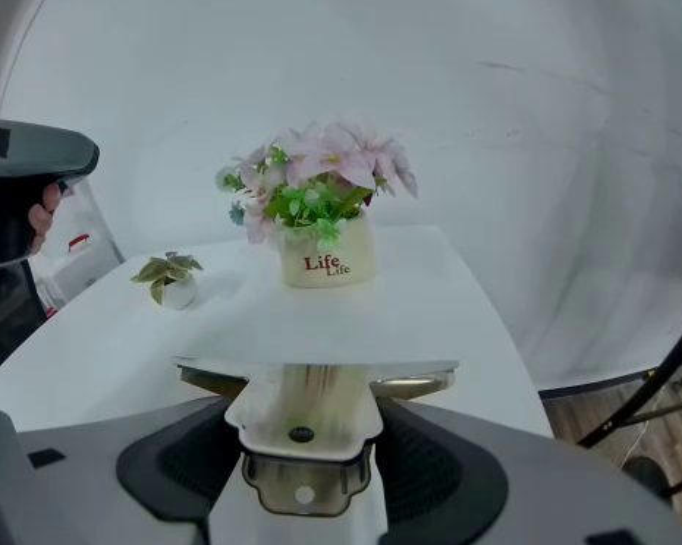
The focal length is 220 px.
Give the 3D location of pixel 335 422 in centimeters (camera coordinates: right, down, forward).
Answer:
(-0.1, 6.2, 8.0)

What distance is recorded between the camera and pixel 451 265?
0.293 m

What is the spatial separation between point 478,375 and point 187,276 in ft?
1.077

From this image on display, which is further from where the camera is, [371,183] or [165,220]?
[165,220]

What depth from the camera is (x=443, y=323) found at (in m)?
0.205

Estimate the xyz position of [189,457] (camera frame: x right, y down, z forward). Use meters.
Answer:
(-0.052, 0.067, 0.052)

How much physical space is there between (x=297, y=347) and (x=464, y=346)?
149mm

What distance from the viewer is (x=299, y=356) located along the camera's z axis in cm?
18.4

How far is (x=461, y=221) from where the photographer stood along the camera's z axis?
46.0cm

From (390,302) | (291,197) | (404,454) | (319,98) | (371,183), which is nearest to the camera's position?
(404,454)

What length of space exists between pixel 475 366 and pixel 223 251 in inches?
18.67

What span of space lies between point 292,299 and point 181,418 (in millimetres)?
199

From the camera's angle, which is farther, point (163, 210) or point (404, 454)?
point (163, 210)

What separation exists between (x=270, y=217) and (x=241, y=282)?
0.507 feet

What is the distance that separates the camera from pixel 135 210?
537 millimetres

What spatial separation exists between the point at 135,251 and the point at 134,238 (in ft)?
0.194

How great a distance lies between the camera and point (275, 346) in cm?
19.7

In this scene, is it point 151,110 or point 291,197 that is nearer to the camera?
point 291,197

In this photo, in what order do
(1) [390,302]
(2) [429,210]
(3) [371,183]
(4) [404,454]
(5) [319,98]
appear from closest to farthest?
(4) [404,454] < (3) [371,183] < (1) [390,302] < (5) [319,98] < (2) [429,210]

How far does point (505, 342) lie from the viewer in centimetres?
17.6

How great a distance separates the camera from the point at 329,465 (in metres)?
0.065

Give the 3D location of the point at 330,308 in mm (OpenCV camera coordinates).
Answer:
(-11, 39, 240)

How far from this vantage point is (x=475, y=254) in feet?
1.600
